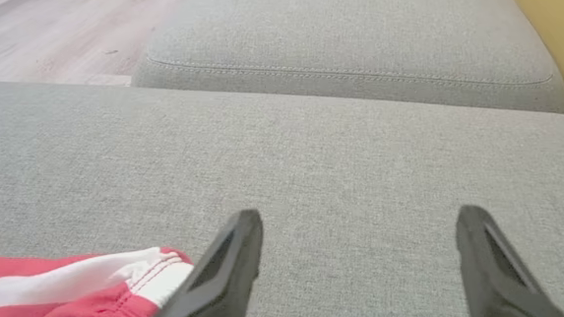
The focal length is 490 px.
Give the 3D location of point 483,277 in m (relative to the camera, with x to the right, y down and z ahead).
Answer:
(0.036, 0.021, 0.081)

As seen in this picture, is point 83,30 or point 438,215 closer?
point 438,215

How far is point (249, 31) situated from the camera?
0.632 meters

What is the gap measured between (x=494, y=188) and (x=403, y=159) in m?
0.066

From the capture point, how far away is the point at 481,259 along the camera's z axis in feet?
0.276

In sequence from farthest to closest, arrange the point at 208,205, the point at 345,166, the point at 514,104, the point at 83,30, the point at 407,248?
the point at 83,30 → the point at 514,104 → the point at 345,166 → the point at 208,205 → the point at 407,248

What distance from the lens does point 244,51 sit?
60.6cm

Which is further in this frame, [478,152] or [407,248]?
[478,152]

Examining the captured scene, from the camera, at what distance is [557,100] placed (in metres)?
0.562

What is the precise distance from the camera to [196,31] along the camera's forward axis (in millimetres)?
642

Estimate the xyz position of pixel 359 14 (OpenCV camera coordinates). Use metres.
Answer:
(0.104, -0.193, 0.649)

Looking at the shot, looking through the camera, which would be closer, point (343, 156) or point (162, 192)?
point (162, 192)

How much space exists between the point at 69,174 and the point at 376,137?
0.213 metres

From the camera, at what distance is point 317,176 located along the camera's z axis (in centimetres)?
32.1

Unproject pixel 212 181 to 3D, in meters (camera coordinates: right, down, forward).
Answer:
(-0.044, 0.015, 0.319)

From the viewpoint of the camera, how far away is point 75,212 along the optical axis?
0.981ft

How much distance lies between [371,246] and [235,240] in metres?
0.178

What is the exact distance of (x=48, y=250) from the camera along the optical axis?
27.4cm

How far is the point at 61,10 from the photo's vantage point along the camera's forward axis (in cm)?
183.9

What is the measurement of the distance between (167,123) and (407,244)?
0.709 ft

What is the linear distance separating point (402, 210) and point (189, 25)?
0.465 metres

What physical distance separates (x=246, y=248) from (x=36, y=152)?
0.304m

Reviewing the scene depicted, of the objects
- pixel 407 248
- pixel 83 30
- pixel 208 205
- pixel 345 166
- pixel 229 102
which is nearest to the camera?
pixel 407 248
